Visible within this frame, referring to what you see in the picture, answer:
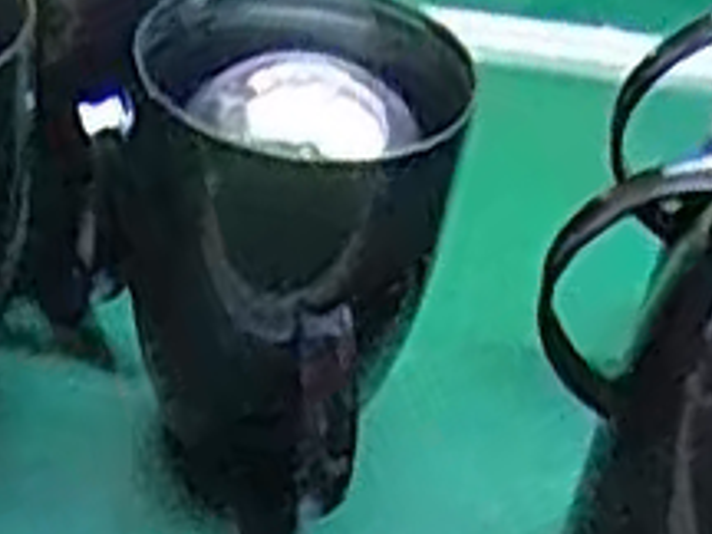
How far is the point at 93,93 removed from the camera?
30.63 inches

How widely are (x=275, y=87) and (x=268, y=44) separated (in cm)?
4.4

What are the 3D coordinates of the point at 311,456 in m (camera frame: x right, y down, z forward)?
(-0.017, 0.073, 0.718)

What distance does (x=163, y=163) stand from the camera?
0.804 metres

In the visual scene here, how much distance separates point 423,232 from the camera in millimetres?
747

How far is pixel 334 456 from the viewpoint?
71.6cm

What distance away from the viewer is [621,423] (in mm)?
730

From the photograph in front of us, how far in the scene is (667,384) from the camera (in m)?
0.704

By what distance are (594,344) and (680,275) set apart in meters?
0.182

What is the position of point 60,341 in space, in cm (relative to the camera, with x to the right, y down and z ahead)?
(-13.4, 3.4, 84.0)

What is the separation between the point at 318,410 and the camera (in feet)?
2.339

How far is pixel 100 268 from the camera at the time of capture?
2.697 feet

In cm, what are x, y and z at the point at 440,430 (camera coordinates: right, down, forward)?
(3.8, 7.4, 84.4)

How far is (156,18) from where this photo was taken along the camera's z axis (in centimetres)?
73.9
